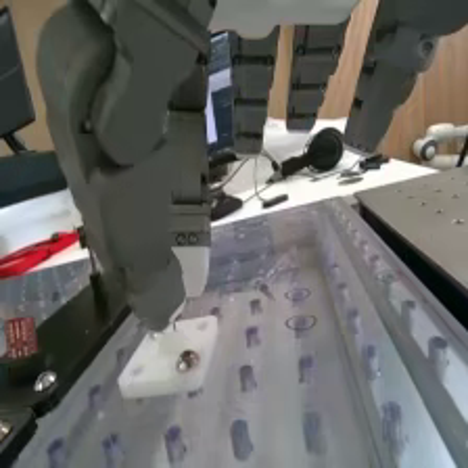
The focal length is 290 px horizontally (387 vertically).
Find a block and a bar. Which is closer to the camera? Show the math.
Block: pixel (174, 358), depth ≈ 13.3 cm
Bar: pixel (76, 360), depth ≈ 15.5 cm
Depths: 13.3 < 15.5
Closer to the camera: block
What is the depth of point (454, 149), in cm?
222.7
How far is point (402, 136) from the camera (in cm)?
228.5
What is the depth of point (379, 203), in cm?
28.0
